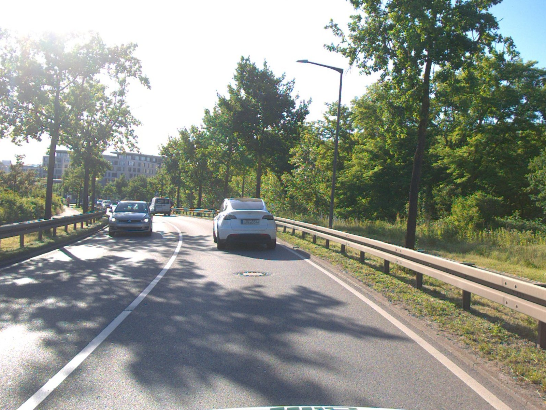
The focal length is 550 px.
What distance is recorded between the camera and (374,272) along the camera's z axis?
454 inches

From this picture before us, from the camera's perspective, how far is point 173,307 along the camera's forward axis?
8102 mm

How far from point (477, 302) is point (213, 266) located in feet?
21.7

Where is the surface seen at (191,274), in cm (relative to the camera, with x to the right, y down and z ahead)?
(-171, 139, 1161)

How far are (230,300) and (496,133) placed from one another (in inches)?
1280

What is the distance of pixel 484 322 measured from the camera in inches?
267

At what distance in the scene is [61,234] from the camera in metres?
21.0

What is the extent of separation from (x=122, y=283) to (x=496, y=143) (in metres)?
30.5

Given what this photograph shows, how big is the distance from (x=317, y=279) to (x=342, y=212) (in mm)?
31408

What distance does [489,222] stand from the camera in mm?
26145

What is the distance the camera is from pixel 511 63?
11079mm

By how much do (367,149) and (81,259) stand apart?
3151 centimetres

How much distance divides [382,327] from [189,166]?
52.8 meters

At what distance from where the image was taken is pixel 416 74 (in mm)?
11440

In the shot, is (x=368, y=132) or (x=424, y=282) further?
(x=368, y=132)

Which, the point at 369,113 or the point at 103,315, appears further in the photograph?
the point at 369,113

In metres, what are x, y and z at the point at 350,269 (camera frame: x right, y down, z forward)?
(1.71, 1.35, 12.12)

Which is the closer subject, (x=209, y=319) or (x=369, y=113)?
(x=209, y=319)

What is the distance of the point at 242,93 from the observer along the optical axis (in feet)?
112

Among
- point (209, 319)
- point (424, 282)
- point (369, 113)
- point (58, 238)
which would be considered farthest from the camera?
point (369, 113)

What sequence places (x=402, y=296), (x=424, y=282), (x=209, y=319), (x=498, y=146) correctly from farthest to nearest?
(x=498, y=146)
(x=424, y=282)
(x=402, y=296)
(x=209, y=319)

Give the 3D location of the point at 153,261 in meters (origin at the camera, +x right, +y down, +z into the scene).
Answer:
(-3.04, 1.37, 14.07)

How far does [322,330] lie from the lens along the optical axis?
22.0 feet
